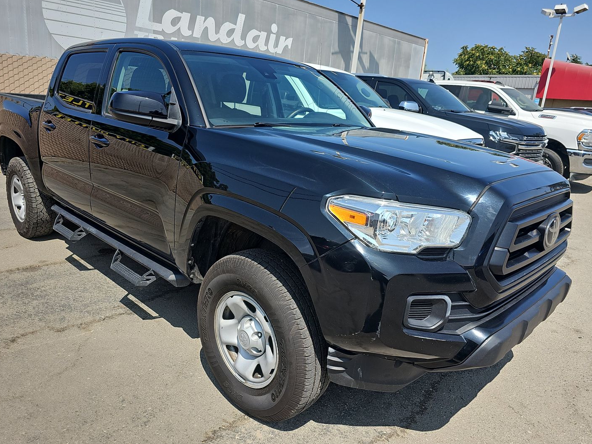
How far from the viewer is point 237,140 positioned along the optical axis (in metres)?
2.46

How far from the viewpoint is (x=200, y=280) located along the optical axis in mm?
2814

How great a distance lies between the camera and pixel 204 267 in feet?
9.17

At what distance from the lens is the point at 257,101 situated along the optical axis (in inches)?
123

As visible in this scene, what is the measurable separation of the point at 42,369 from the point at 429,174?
247 cm

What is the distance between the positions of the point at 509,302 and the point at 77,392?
7.61 feet

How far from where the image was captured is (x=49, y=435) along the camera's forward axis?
225cm

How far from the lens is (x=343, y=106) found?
3.74 m

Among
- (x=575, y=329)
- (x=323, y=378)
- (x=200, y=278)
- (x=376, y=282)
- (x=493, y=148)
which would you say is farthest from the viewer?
(x=493, y=148)

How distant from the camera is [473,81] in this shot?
9.87 meters

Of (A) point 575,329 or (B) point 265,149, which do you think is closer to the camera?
(B) point 265,149

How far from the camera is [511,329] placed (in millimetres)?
2122

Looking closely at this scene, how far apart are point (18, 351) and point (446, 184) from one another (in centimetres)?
275

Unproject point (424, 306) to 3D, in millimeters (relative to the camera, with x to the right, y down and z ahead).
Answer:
(532, 351, 1968)

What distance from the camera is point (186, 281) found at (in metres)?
2.87

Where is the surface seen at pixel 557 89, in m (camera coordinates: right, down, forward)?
(16.34, -8.33, 29.88)

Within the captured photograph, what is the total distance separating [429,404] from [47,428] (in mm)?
2037

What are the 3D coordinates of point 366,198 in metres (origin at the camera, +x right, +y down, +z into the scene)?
(0.29, -0.10, 1.98)

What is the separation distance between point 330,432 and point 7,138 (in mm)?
4623

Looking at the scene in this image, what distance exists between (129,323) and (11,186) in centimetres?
258

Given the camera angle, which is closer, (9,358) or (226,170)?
(226,170)

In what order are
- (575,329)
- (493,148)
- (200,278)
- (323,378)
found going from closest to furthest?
(323,378)
(200,278)
(575,329)
(493,148)

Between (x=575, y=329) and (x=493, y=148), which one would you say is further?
(x=493, y=148)
